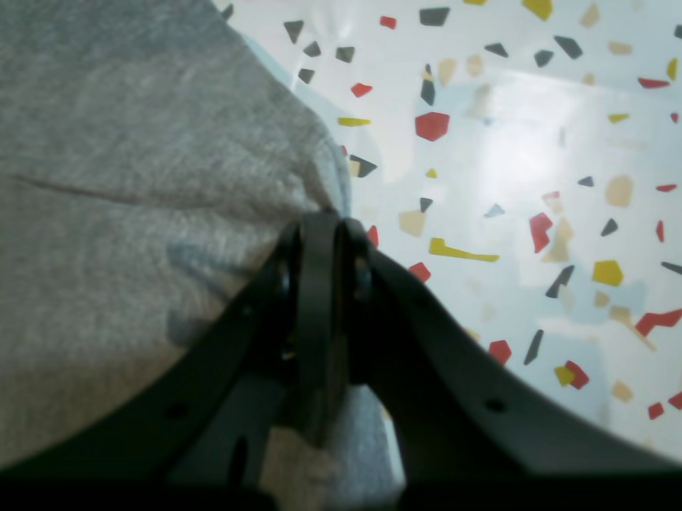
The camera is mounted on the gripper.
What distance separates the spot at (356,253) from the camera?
9.8 centimetres
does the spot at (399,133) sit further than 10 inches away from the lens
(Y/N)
N
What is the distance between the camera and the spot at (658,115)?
16.6 centimetres
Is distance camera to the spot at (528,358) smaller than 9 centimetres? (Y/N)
N
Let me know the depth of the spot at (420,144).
16.6 centimetres
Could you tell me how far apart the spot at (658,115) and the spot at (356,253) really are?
15.8 centimetres
